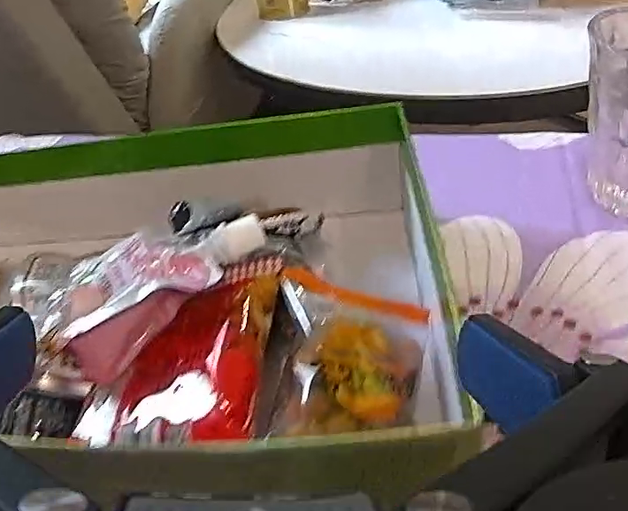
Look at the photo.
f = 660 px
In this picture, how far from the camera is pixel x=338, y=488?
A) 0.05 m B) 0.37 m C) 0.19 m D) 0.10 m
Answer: C) 0.19 m
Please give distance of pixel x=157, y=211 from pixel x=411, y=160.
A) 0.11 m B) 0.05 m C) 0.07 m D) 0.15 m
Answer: D) 0.15 m
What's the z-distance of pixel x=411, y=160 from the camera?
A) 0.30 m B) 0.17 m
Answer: A) 0.30 m
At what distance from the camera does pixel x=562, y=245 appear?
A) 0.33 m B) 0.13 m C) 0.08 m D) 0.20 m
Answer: A) 0.33 m
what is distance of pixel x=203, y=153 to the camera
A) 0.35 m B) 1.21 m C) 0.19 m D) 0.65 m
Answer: A) 0.35 m
